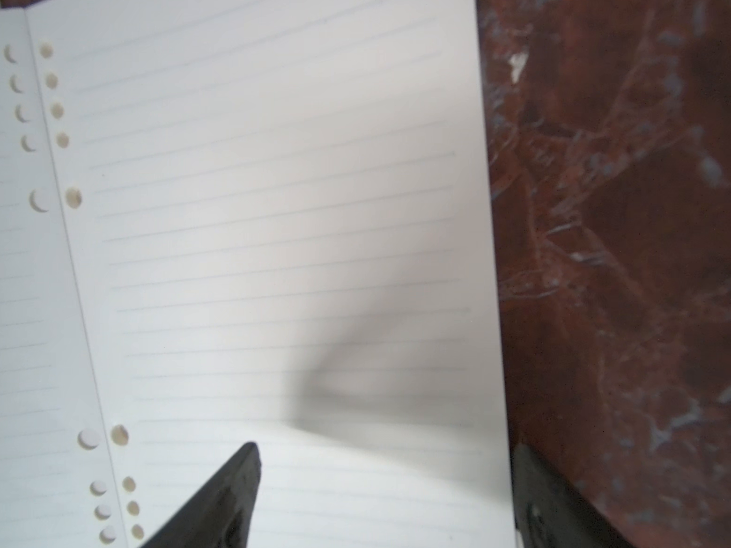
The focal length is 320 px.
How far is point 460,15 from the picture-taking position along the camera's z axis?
0.08 meters

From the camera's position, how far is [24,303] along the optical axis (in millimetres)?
135

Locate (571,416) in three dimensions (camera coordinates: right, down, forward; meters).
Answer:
(0.060, 0.038, 0.088)

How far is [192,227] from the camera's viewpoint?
110mm

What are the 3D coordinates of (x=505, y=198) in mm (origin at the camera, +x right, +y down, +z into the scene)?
(39, -20, 86)

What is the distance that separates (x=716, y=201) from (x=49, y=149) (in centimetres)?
20.7

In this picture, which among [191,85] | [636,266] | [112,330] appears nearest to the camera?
[636,266]

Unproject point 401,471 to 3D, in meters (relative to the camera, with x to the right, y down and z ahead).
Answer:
(0.012, 0.059, 0.100)

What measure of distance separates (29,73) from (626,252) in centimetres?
20.2

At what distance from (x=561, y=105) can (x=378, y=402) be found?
0.308 feet

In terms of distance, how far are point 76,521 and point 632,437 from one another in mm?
215

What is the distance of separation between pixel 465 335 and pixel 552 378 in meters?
0.03

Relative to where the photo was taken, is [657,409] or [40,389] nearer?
[657,409]

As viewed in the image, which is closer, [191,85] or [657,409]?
[657,409]

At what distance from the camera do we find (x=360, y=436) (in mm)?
103

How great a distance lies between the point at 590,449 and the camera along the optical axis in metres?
0.09

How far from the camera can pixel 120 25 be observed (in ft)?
0.35

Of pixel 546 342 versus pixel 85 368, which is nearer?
pixel 546 342

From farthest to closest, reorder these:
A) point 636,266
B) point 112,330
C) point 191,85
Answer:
point 112,330, point 191,85, point 636,266

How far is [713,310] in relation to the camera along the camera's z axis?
0.07 m

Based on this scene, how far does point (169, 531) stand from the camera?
2.56 inches

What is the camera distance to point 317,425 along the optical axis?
0.350ft
